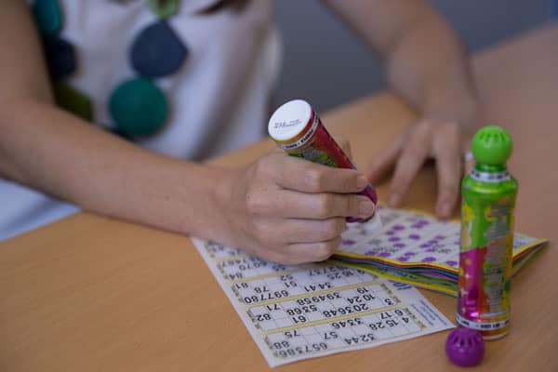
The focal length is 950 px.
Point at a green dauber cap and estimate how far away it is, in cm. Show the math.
Position in the image: (492, 146)
Opposite edges: (472, 138), (511, 154)
Size in pixels = √((511 − 472)² + (154 − 138)²) = 42 px
True size ≈ 2.8 cm
Depth = focal length × true size / size in pixels = 950 × 2.8 / 42 = 63.3 cm
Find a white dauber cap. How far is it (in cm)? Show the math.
Position in the image: (289, 120)
Opposite edges: (272, 138), (309, 103)
Size in pixels = √((309 − 272)² + (138 − 103)²) = 51 px
True size ≈ 3.6 cm
Depth = focal length × true size / size in pixels = 950 × 3.6 / 51 = 67.1 cm
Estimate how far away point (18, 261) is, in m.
0.813
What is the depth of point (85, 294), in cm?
76.5
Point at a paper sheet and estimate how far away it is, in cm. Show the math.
Position in the image: (317, 306)
Opposite edges: (220, 285), (453, 326)
Size in pixels = √((453 − 220)² + (326 − 285)²) = 237 px
True size ≈ 18.1 cm
Depth = focal length × true size / size in pixels = 950 × 18.1 / 237 = 72.6 cm
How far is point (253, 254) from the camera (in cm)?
80.6
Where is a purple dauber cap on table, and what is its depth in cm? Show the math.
Position in the image: (465, 347)
Opposite edges: (450, 333), (480, 362)
Size in pixels = √((480 − 450)² + (362 − 333)²) = 42 px
True size ≈ 2.9 cm
Depth = focal length × true size / size in pixels = 950 × 2.9 / 42 = 65.6 cm
